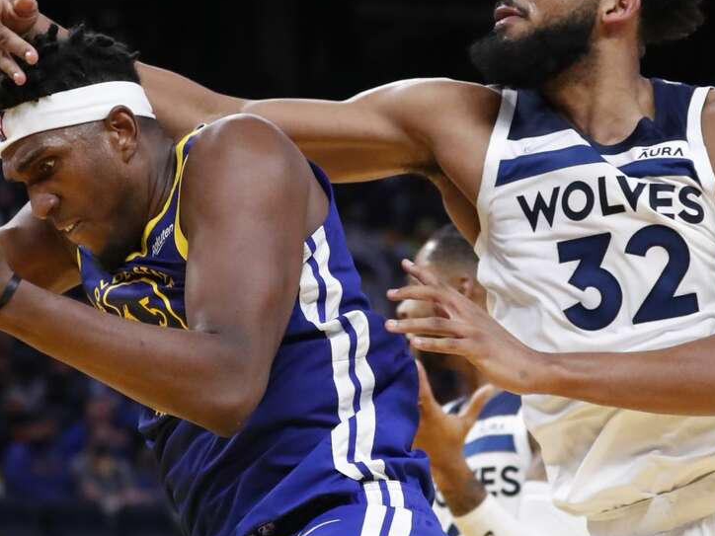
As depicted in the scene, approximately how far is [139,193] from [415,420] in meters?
0.70

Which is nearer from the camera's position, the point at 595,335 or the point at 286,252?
the point at 286,252

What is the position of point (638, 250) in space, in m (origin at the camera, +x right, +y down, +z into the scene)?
(0.61, -0.04, 3.42)

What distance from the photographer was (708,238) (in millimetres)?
3420

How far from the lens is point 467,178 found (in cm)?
364

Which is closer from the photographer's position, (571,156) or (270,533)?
(270,533)

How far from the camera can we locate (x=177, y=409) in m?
2.63

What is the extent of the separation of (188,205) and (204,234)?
110 mm

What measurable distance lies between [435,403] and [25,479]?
312 inches

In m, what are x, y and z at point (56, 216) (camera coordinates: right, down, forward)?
(-0.59, -0.10, 3.09)

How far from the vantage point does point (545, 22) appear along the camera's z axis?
369 centimetres

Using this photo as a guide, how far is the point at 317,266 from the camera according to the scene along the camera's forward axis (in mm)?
3040

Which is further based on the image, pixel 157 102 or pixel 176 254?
pixel 157 102

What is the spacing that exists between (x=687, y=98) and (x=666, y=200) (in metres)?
0.33

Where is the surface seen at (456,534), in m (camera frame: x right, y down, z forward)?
(0.32, 0.87, 5.14)

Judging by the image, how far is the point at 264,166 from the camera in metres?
2.89

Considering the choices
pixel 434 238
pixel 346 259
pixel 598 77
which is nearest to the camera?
pixel 346 259

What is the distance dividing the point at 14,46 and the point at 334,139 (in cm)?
90

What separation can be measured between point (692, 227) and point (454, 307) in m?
0.69

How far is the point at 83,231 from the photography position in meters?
3.13

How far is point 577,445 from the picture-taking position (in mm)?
3558

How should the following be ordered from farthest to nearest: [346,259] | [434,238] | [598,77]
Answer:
[434,238]
[598,77]
[346,259]

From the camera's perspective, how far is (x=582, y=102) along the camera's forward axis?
373cm
